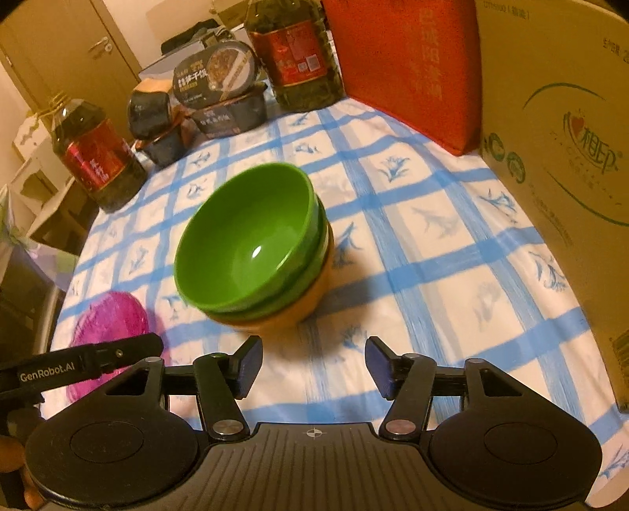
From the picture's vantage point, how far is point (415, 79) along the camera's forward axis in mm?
352

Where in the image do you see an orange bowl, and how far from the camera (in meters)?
(291, 315), 0.249 meters

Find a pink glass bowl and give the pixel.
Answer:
(110, 326)

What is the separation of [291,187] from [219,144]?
16.47 inches

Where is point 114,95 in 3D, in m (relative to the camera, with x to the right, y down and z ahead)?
(-1.292, -1.146, 1.319)

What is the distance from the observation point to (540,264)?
0.255 meters

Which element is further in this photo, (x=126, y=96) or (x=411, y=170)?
(x=126, y=96)

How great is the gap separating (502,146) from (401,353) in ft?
0.966

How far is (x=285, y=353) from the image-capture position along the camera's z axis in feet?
0.967

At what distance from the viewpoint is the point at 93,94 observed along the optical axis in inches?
48.40

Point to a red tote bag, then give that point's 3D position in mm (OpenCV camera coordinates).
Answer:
(405, 67), at (138, -308, 349)

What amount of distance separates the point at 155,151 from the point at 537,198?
728 mm

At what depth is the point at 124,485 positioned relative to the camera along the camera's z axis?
3.3 cm

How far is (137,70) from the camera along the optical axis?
1.282 meters

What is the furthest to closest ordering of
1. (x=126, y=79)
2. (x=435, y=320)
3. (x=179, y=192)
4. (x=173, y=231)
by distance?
(x=126, y=79), (x=179, y=192), (x=173, y=231), (x=435, y=320)

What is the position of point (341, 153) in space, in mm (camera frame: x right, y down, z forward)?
(44, -191, 449)

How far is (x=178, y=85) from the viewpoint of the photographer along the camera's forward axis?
514 millimetres

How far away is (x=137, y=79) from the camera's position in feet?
4.356

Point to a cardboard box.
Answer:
(558,130)

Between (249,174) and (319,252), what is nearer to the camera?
(319,252)

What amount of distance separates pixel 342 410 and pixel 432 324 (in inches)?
4.65
